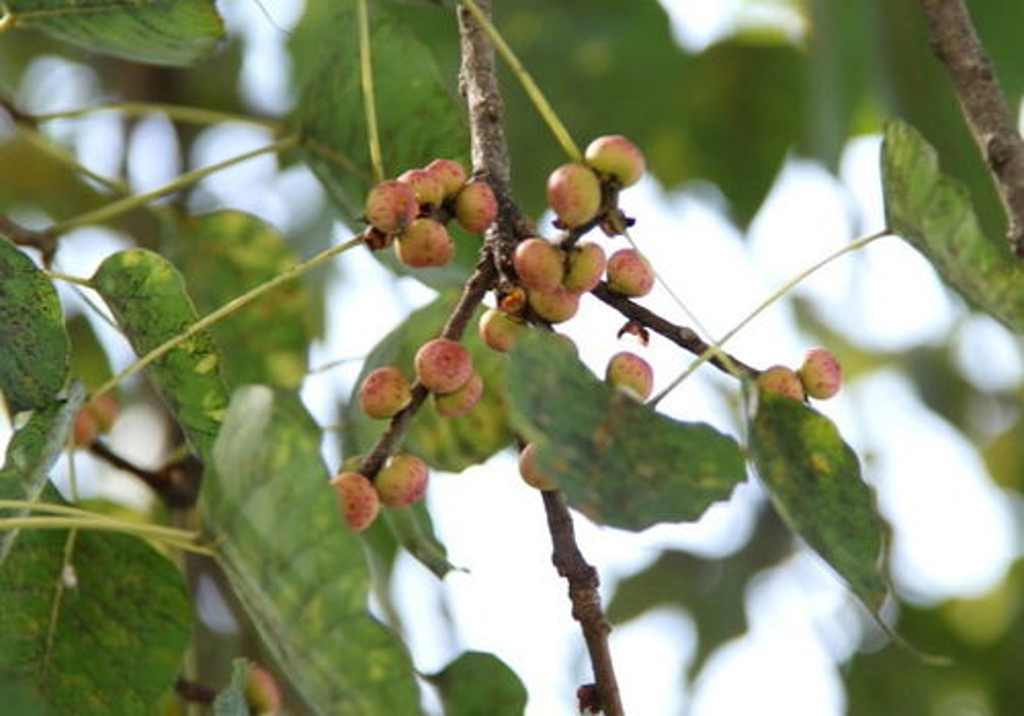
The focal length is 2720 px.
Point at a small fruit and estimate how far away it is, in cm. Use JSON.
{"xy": [574, 195], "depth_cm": 49.0}
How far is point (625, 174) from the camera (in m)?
0.498
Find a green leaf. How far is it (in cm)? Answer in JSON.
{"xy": [615, 442], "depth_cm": 45.7}
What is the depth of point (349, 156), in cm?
61.9
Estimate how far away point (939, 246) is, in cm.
51.1
